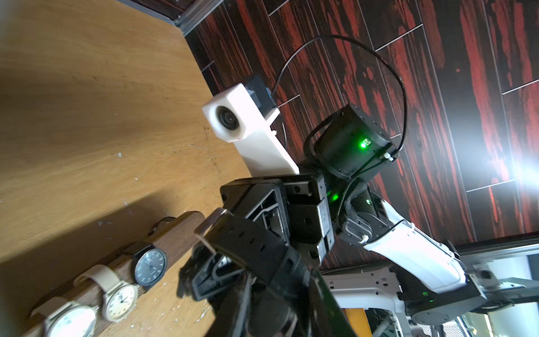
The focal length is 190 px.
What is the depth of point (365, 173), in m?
0.192
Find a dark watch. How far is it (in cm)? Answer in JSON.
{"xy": [148, 256], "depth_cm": 23.9}
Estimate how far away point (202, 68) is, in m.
0.657
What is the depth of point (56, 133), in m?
0.266
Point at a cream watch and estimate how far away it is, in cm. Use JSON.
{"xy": [120, 293], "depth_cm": 20.3}
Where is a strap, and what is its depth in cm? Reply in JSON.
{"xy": [100, 273], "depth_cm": 19.9}
